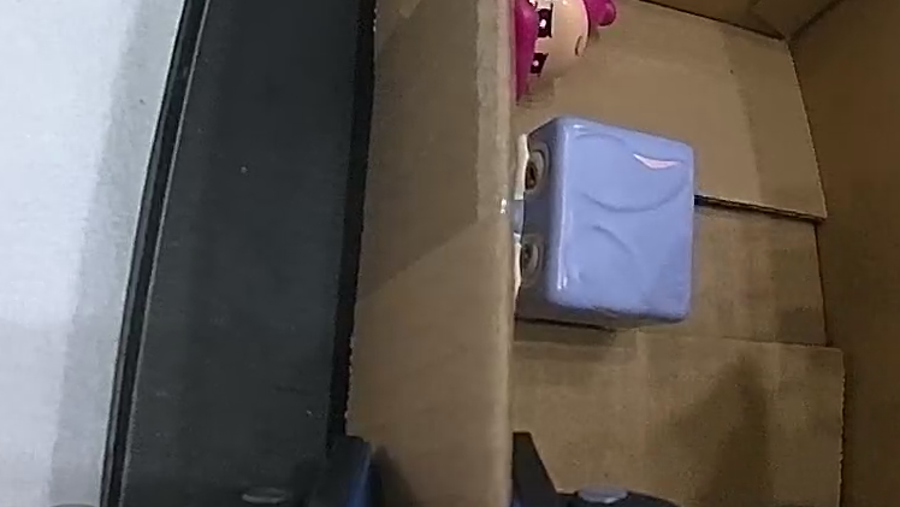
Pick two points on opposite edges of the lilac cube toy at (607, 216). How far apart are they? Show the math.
Physical size: about 4.5 cm
Edges: (601, 328), (613, 126)
Size in pixels = sqrt((613 - 601)^2 + (328 - 126)^2) = 202 px
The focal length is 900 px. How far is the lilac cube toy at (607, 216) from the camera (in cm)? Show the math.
Depth = focal length * physical size / size in pixels = 900 * 4.5 / 202 = 20.0 cm
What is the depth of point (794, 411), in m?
0.240
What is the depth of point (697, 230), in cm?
25.5
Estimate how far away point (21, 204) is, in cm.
19.7
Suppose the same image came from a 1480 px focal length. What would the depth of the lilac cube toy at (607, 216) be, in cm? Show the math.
Depth = focal length * physical size / size in pixels = 1480 * 4.5 / 202 = 33.0 cm
